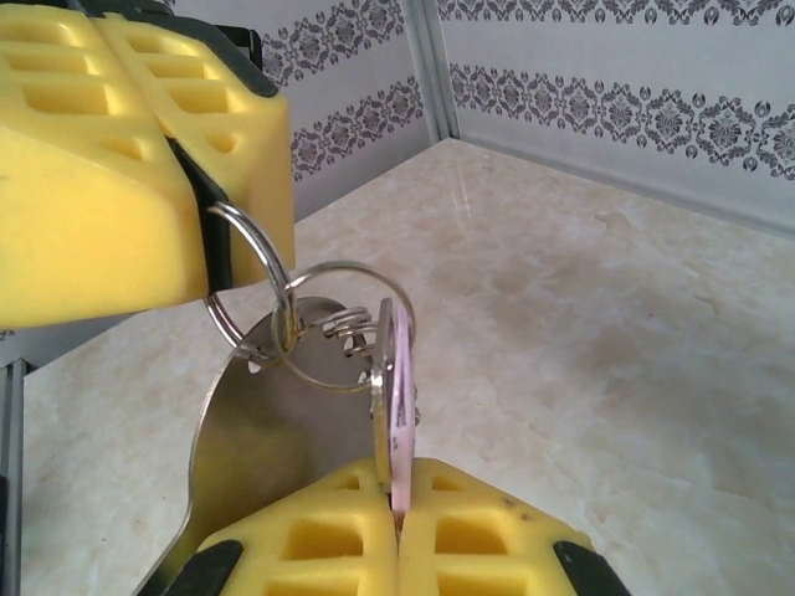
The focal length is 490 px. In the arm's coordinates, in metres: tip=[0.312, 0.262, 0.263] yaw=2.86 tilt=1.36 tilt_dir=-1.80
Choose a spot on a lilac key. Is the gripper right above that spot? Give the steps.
Lilac key: pixel (395, 402)
Where the gripper would land: (401, 487)
Gap right in the image: about 0.006 m
Gap up in the image: about -0.003 m
Image right, in the arm's axes = (cos(yaw), sin(yaw)) = (cos(2.86), sin(2.86)) = (-0.961, 0.278)
Image up, in the arm's axes = (-sin(yaw), cos(yaw)) = (-0.278, -0.961)
Move = gap right * image right + gap up * image up = 0.006 * (-0.961, 0.278) + (-0.003) * (-0.278, -0.961) = (-0.005, 0.005) m
Goal = tip + move = (0.312, 0.262) + (-0.005, 0.005) = (0.307, 0.267) m
Distance to move = sqrt((-0.005)^2 + 0.005^2) = 0.007 m
Lined up (within 0.02 m)? 0.007 < 0.02, so yes
